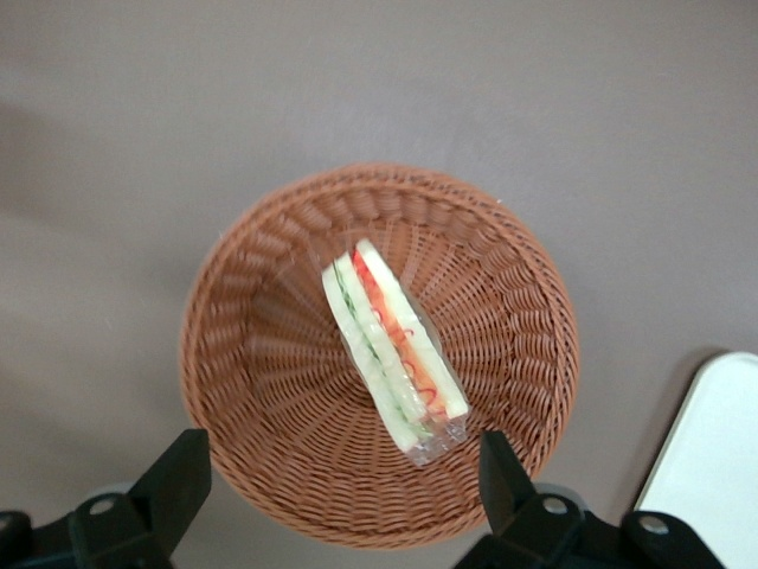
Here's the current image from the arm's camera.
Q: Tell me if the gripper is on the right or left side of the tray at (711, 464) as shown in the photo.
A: left
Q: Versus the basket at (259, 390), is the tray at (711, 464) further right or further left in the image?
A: right
